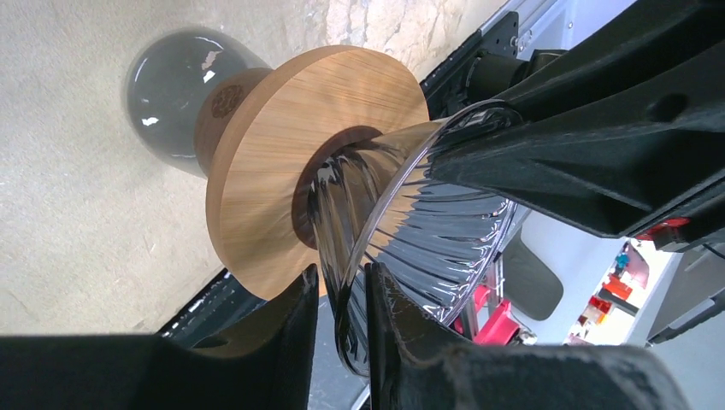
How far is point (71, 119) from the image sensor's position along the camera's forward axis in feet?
0.649

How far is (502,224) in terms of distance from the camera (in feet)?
0.586

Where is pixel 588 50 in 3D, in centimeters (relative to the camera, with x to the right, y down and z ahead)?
(7.5, -5.3, 12.3)

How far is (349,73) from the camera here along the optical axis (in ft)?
0.457

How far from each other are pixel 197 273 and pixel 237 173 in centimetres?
20.9

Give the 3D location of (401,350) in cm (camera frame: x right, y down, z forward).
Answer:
(0.6, 2.7, 6.9)

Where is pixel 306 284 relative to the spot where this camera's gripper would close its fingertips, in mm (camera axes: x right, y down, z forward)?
(-12, 0, -27)

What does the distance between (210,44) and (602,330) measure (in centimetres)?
282.8

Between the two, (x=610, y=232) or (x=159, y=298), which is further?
(x=159, y=298)

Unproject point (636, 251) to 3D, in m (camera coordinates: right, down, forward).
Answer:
(1.887, 0.303, 2.555)

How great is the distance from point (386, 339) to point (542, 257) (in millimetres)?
2713

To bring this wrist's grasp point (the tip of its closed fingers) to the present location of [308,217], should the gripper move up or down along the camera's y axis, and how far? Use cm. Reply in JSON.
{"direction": "up", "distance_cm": 2.1}

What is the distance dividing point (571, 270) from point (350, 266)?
270.4 cm

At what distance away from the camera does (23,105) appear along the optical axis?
0.598 ft

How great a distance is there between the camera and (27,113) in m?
0.184

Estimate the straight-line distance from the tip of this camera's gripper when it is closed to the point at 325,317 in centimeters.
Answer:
32.9

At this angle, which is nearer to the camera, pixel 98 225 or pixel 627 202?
pixel 627 202

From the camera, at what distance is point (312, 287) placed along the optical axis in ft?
0.397

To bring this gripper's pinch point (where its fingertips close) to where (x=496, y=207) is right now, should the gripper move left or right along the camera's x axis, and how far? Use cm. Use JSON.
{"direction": "right", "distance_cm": 6.9}

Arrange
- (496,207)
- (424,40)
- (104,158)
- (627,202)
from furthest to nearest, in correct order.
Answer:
(424,40) > (104,158) > (496,207) > (627,202)

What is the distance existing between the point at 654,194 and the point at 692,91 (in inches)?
1.70

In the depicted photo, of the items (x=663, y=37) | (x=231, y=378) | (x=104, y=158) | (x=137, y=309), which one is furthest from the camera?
(x=137, y=309)

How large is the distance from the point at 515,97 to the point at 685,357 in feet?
9.853

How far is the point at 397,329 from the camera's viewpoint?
0.276ft

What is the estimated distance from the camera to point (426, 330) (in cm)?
8.3

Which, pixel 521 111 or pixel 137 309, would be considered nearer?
pixel 521 111

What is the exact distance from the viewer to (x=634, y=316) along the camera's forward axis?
2388 mm
